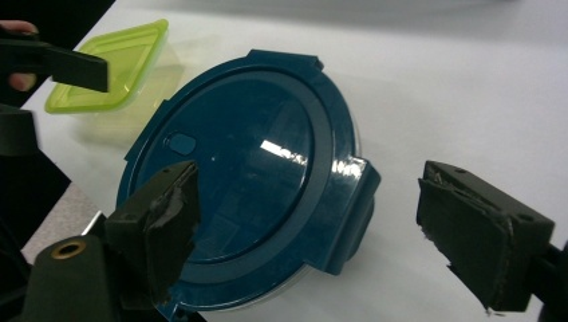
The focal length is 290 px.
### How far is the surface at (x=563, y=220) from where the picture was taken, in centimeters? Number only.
14.5

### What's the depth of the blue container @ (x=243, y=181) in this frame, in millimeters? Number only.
145

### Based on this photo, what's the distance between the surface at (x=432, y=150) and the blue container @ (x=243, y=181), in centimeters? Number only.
12.3

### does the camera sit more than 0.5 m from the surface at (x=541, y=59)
No

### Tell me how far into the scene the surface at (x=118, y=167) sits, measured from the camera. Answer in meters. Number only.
0.302

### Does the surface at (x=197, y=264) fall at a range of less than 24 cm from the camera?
Yes

